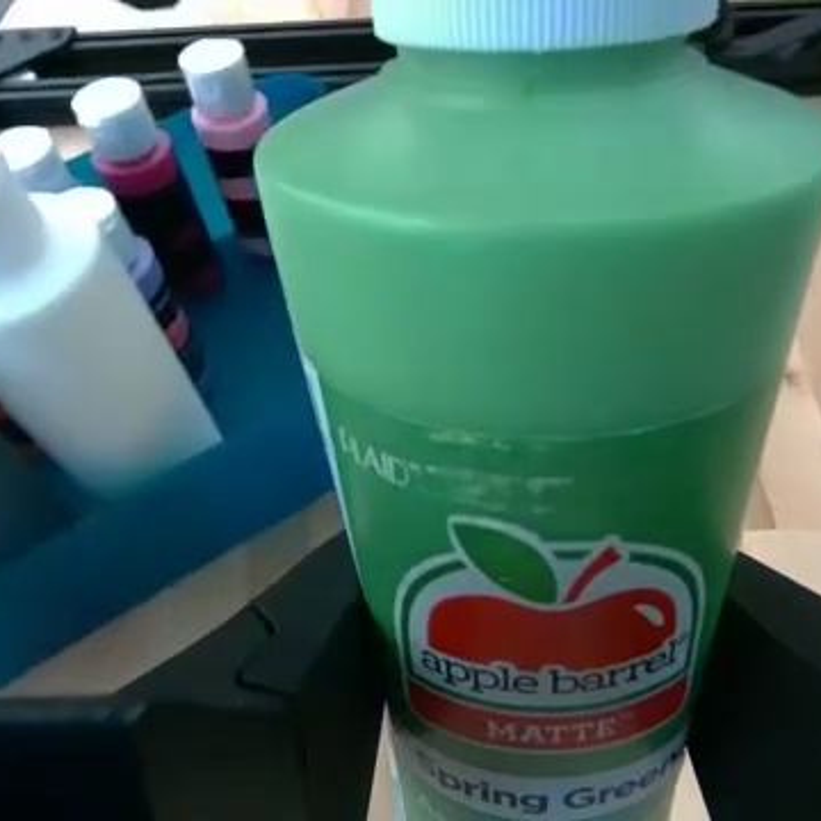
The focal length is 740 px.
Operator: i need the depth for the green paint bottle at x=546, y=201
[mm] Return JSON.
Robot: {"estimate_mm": 47}
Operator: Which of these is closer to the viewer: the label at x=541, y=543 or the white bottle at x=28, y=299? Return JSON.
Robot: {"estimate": "label"}
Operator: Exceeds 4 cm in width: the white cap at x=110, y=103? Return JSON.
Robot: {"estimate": false}
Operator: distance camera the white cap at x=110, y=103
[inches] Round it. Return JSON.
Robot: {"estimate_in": 11}
